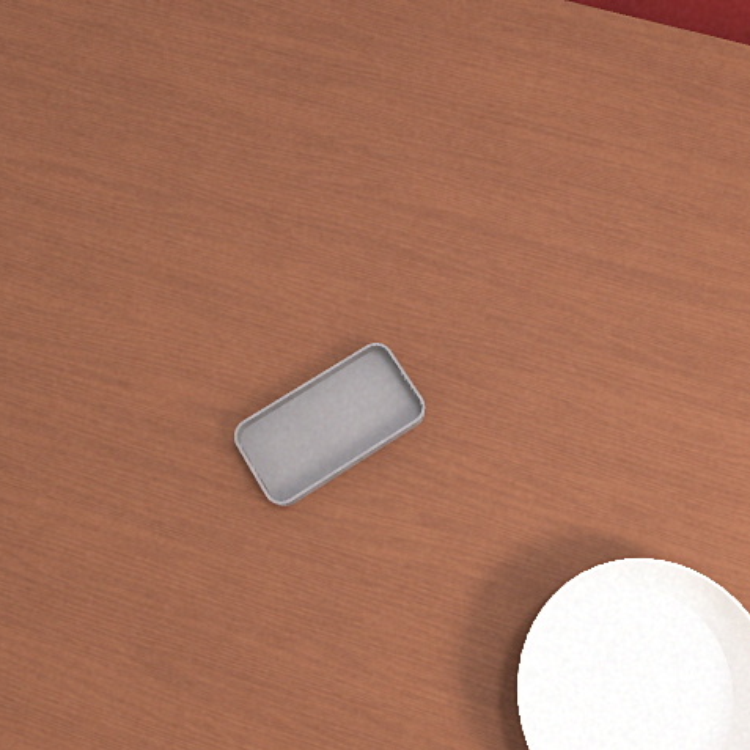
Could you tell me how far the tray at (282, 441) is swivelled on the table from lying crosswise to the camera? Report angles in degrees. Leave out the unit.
32
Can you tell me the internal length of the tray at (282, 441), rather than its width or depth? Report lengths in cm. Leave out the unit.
10.5
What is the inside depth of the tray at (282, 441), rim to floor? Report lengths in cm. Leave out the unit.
0.9
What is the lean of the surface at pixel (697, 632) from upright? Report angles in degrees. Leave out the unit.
90
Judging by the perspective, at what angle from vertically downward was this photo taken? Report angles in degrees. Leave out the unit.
17
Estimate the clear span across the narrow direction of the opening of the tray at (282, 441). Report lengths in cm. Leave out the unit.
5.4
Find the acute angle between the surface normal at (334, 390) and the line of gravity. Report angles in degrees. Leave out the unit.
0
